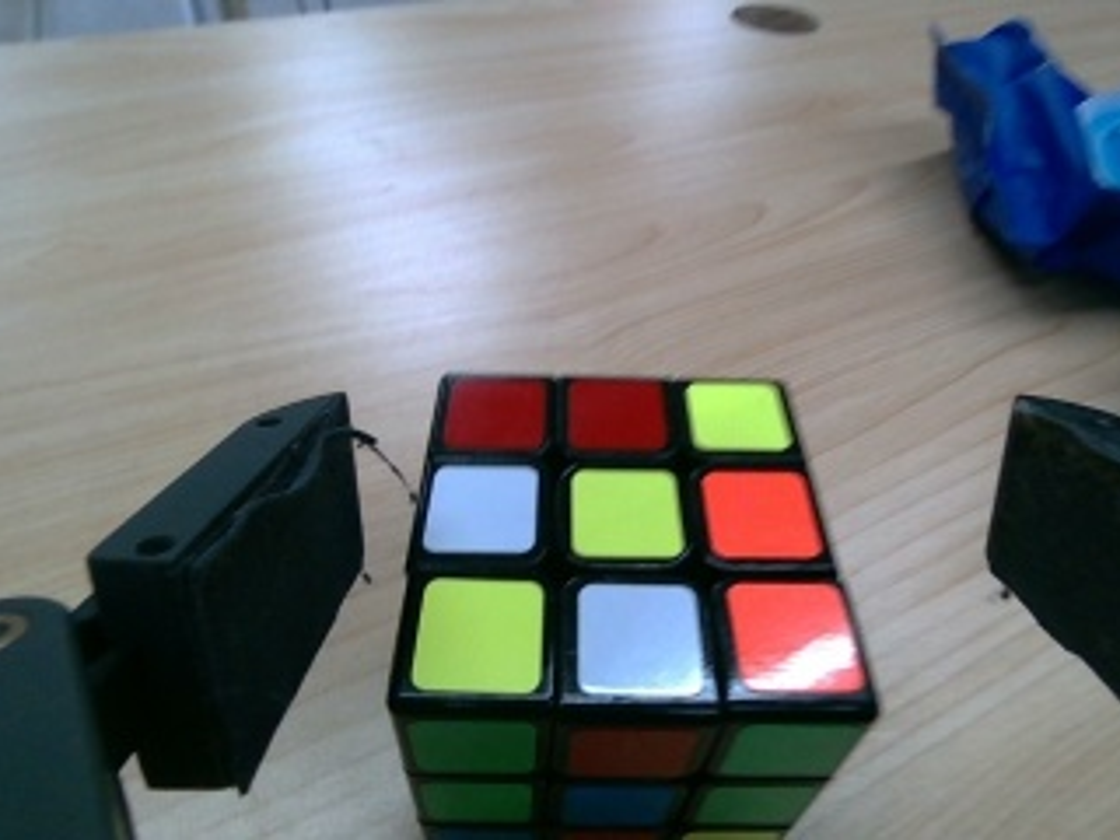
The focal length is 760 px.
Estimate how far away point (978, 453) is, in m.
0.19
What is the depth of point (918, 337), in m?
0.23
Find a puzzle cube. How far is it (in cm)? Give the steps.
Pixel: (631, 698)
Edges: (404, 607), (848, 607)
Apparent span = 848 − 404 = 444 px
True span ≈ 5.1 cm
Distance from the camera = focal length × true span ÷ apparent span = 760 × 5.1 ÷ 444 = 8.7 cm
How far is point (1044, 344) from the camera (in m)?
0.23
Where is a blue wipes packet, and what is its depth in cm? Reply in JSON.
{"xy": [1076, 166], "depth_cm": 22.0}
